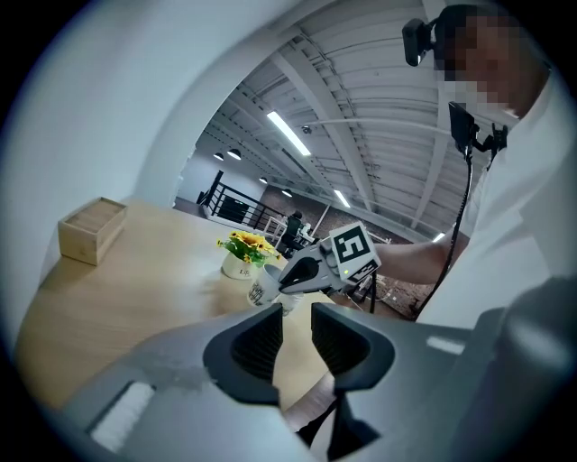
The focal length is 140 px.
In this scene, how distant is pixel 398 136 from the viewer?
150.6cm

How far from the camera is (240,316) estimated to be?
3.12 inches

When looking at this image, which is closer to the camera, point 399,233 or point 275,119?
point 275,119

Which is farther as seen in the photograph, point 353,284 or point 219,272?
point 219,272

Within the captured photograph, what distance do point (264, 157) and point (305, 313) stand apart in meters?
5.08

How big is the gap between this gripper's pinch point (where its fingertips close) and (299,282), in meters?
0.14

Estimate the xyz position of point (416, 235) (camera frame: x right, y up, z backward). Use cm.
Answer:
(397.3, -12.0, -342.3)

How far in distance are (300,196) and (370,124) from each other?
379.1 cm

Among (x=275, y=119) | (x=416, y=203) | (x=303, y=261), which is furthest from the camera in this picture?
(x=416, y=203)

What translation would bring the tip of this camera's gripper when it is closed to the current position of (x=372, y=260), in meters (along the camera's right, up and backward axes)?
(0.113, 0.012, -0.073)

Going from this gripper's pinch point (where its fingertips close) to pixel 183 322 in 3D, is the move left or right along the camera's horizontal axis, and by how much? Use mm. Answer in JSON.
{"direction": "left", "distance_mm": 231}

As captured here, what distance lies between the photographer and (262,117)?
2.56 meters

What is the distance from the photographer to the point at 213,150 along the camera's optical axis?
427.1 cm

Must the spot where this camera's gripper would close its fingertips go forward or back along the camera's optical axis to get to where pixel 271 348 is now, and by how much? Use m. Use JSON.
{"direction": "back", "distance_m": 0.025}

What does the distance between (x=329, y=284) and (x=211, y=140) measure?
6.04 meters

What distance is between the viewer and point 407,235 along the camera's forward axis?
358.7cm

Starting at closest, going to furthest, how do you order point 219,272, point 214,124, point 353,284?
1. point 353,284
2. point 219,272
3. point 214,124

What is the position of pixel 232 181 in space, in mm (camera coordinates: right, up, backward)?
(-2366, 2014, -5017)

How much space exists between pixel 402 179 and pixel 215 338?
3473 millimetres

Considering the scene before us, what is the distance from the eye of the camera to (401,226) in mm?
3640

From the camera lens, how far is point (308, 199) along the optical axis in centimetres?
520.5

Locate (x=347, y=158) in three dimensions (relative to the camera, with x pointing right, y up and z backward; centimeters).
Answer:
(111.8, 147.5, -241.8)

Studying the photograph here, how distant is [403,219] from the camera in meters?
3.65

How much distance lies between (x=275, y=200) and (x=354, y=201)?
297.7 centimetres

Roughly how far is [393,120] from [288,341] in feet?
6.95

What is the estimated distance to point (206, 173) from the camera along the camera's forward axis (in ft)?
14.64

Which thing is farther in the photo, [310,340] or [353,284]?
[310,340]
